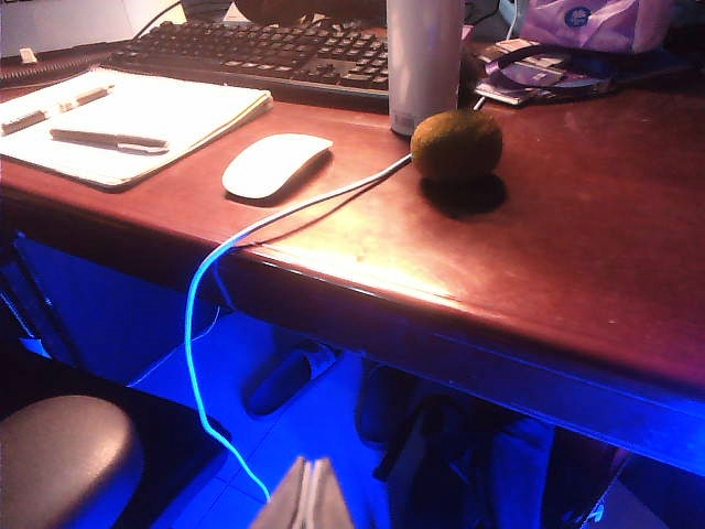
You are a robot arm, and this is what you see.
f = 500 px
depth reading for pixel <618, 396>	250 mm
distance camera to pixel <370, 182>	406 mm
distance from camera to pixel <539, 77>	554 mm
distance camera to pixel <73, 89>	602 mm
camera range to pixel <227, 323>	1352 mm
